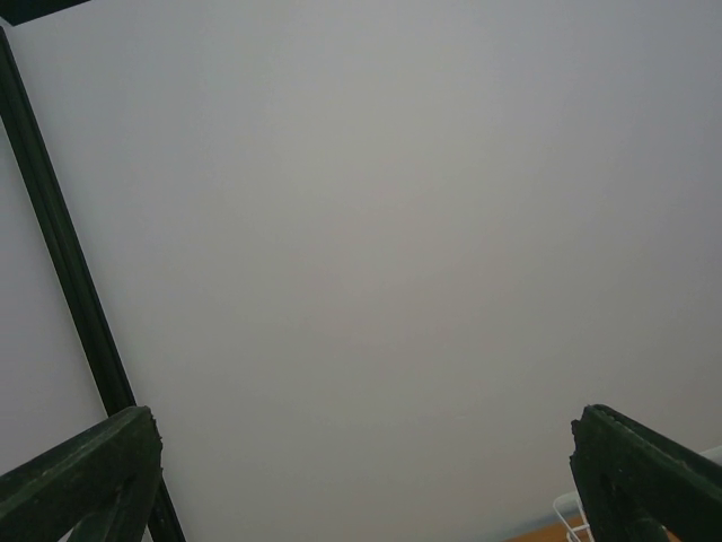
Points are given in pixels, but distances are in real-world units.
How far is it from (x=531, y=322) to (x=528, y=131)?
27.3 centimetres

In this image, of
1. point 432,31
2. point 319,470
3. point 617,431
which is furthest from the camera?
point 319,470

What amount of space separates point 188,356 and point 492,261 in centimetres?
45.7

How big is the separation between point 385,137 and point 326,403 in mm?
390

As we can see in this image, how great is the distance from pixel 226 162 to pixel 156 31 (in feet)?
0.65

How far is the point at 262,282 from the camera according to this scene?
62.7cm

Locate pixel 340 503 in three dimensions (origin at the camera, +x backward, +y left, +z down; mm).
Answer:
(-660, 26, 347)

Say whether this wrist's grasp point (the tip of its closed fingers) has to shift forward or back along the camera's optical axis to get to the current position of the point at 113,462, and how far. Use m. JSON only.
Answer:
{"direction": "back", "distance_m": 0.017}

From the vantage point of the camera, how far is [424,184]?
62.1cm

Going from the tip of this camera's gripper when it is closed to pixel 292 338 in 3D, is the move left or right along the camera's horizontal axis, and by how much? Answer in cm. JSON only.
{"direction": "left", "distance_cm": 9.4}

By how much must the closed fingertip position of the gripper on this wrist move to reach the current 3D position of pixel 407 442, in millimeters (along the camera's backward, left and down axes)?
(-560, -74, 217)

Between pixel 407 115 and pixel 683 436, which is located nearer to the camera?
pixel 407 115

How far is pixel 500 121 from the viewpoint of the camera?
24.27 inches

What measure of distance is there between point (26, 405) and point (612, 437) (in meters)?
0.70

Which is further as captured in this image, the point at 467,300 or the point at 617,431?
the point at 467,300

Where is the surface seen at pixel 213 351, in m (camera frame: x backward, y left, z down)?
(-0.633, 0.206, 0.114)

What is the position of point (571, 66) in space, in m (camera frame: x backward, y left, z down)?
(-0.613, -0.300, -0.289)

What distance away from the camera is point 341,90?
1.993ft

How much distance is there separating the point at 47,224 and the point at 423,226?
0.51 m

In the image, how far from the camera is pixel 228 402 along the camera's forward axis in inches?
25.22

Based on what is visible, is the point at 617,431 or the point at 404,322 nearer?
the point at 617,431

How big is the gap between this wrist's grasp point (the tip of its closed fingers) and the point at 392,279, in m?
0.54

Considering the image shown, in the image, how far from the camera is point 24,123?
584 millimetres

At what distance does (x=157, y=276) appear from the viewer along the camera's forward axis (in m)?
0.62

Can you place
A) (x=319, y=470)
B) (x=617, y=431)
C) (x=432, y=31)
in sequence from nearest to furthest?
(x=617, y=431) → (x=432, y=31) → (x=319, y=470)

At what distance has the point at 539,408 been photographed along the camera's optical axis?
2.157ft

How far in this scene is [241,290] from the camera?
2.056 feet
